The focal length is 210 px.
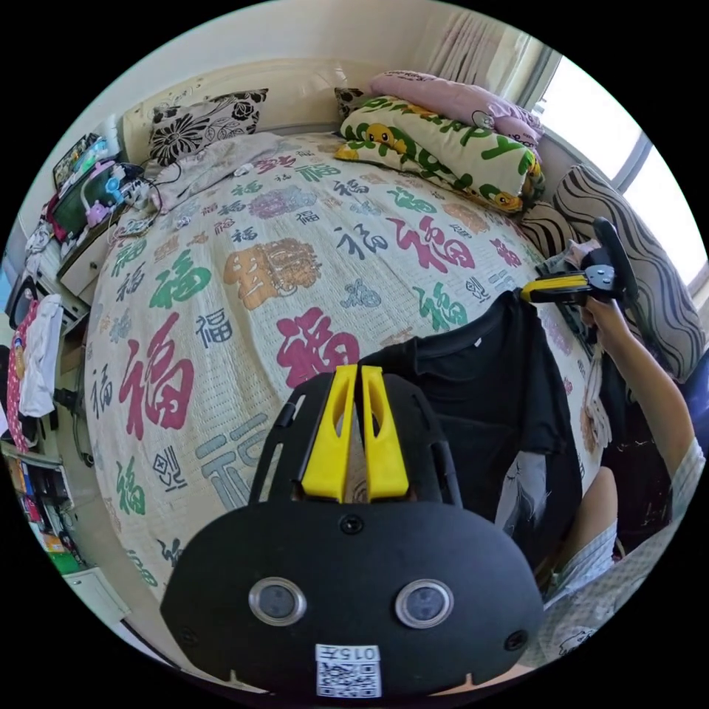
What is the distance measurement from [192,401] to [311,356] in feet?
0.900

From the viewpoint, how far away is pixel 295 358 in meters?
0.408

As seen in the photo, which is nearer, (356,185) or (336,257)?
(336,257)

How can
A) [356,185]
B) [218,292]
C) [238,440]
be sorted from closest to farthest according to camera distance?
1. [238,440]
2. [218,292]
3. [356,185]

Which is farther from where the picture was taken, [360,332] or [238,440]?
[360,332]

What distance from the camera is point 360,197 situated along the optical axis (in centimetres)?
64.8

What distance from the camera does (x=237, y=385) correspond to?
377mm

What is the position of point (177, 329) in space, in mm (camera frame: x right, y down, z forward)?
(-439, -81, 392)

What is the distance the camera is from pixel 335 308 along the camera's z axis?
0.462 m

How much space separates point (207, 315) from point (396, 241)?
1.851 feet

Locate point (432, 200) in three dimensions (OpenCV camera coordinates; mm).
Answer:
(347, -743, 744)

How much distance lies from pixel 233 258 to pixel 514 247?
119.2 cm

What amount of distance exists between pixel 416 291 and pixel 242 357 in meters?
0.443

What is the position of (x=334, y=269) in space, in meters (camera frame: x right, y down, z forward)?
(-0.056, -0.240, 0.502)

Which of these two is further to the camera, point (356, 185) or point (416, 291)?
point (356, 185)

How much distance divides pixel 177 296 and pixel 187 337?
0.152 m

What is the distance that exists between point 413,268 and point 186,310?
61.7 centimetres

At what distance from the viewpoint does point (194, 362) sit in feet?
1.227

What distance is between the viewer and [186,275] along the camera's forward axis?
446mm

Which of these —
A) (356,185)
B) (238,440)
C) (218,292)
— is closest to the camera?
(238,440)

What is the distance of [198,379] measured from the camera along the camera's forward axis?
14.32 inches

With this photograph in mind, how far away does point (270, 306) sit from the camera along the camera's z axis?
17.29 inches

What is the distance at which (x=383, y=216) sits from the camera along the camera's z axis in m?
0.616
